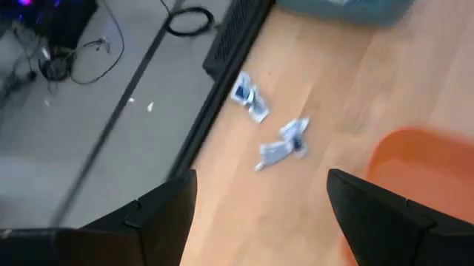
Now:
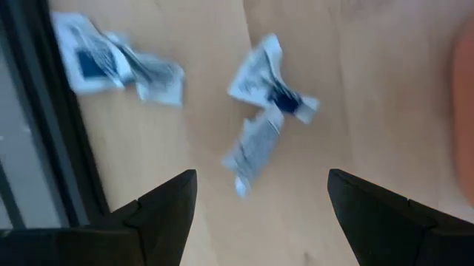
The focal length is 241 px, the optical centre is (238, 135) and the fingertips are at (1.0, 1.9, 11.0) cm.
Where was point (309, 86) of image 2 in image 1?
[310, 144]
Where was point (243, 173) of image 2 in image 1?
[263, 159]
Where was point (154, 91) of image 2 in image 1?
[254, 112]
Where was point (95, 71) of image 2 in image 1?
[240, 94]
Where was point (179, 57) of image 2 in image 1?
[271, 105]
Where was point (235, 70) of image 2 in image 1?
[286, 122]
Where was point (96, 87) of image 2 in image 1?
[236, 99]
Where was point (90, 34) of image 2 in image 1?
[247, 82]
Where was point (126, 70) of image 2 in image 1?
[250, 99]
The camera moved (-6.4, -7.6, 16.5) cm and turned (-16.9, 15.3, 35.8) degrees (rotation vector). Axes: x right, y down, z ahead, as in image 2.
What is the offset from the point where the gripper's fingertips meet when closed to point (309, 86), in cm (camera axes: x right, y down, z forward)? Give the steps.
In image 1: (310, 144)
Lens distortion: small
Without the rotation = (310, 144) rotated by (16.9, -15.3, -35.8) degrees = (219, 51)
Disparity in x = 219 - 309 = -90 px
Pixels from centre = 219 - 238 = -19 px
Depth = (focal length × move right - pixels from centre × move ahead) / disparity = (241 × (-6.4) - (-19) × 16.5) / (-90) = (-1542.4 - (-313.5)) / (-90) = -1228.9 / (-90) = 13.7 cm
Right of the camera = (x - centre x) × depth / focal length = (309 - 238) × 13.7 / 241 = 4.0 cm
Down from the camera = (y - centre y) × depth / focal length = (86 - 135) × 13.7 / 241 = -2.8 cm
Offset = (right, down, depth) - fingertips = (4.0, -2.8, 13.7) - (1.0, 1.9, 11.0) = (3.0, -4.7, 2.7) cm
Between the fingers? no
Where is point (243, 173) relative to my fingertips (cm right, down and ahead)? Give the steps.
In image 1: (263, 159)
Lens distortion: small
Without the rotation = (263, 159) rotated by (16.9, -15.3, -35.8) degrees = (189, 92)
Disparity in y = 92 - 173 = -81 px
Pixels from centre = 92 - 135 = -43 px
Depth = (focal length × move down - pixels from centre × move ahead) / disparity = (241 × (-7.6) - (-43) × 16.5) / (-81) = (-1831.6 - (-709.5)) / (-81) = -1122.1 / (-81) = 13.9 cm
Right of the camera = (x - centre x) × depth / focal length = (243 - 238) × 13.9 / 241 = 0.3 cm
Down from the camera = (y - centre y) × depth / focal length = (173 - 135) × 13.9 / 241 = 2.2 cm
Offset = (right, down, depth) - fingertips = (0.3, 2.2, 13.9) - (1.0, 1.9, 11.0) = (-0.7, 0.3, 2.9) cm
Between the fingers? no
